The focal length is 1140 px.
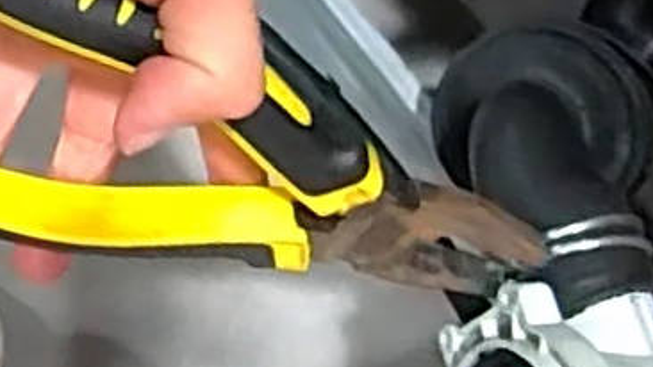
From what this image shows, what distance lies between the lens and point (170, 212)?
0.983 feet

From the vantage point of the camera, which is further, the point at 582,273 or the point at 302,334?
the point at 302,334

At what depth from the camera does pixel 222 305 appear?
52.5 centimetres

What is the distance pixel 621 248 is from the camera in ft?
1.14

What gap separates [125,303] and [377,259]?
229 millimetres

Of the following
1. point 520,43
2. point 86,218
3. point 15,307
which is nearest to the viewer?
point 86,218

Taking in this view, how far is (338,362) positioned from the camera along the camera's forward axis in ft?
1.69

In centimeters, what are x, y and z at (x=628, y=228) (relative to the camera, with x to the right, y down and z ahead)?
(8.6, 1.3, 34.9)

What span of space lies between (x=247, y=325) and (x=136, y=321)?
1.99 inches

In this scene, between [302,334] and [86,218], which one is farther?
[302,334]

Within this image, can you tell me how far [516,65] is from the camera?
1.355 feet

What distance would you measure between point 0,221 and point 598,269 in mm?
171

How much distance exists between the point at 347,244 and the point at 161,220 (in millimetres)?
52

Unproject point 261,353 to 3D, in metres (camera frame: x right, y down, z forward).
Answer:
(-0.029, 0.076, 0.516)

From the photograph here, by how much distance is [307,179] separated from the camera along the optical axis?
0.29m

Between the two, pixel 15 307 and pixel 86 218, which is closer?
pixel 86 218

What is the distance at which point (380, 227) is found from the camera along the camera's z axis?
0.31 meters

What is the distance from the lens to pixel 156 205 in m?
0.30

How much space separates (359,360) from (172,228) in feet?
0.77

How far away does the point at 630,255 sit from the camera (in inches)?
13.65

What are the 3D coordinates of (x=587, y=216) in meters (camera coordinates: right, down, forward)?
(0.075, 0.009, 0.347)

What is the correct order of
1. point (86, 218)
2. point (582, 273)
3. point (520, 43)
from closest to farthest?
point (86, 218) < point (582, 273) < point (520, 43)

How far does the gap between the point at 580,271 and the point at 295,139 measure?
0.11m
